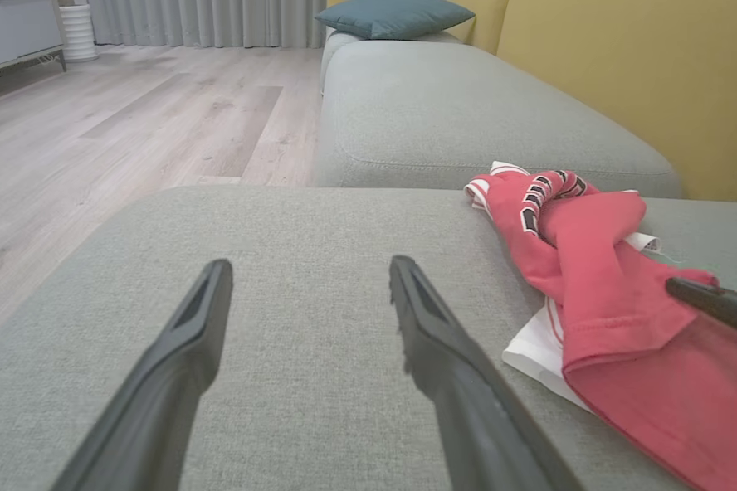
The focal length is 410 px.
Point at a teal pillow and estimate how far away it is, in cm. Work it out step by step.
Pixel: (402, 15)
Endpoints: (317, 15), (474, 15)
Size in the image = 474 - 317 = 157 px
True size ≈ 63.6 cm
Distance from the camera = focal length · true size / size in the image = 410 · 63.6 / 157 = 166.1 cm
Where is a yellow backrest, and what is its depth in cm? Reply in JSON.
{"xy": [675, 25], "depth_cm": 66.4}
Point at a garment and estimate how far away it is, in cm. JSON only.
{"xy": [705, 398], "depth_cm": 19.3}
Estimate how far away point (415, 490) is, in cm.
18.1
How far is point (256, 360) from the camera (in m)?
0.240
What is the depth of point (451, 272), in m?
0.302
